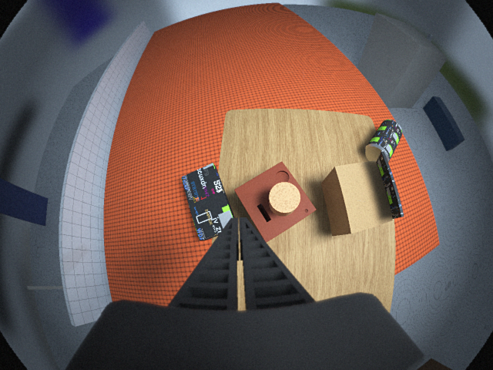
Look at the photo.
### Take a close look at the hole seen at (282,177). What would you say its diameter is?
2.5 cm

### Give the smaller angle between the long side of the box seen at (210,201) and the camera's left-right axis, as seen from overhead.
68 deg

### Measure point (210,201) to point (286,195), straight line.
15.6 cm

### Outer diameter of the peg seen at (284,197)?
4.7 cm

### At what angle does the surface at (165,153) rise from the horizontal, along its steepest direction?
0 deg

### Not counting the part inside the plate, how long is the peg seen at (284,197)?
3.8 cm

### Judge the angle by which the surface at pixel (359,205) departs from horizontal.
0 deg

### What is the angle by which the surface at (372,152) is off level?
90 deg

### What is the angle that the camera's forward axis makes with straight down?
19 deg

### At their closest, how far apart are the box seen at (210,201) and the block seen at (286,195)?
2.3 cm

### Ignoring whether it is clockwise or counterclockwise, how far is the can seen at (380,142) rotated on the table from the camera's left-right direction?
43 deg

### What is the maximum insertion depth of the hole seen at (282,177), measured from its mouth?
0.5 cm

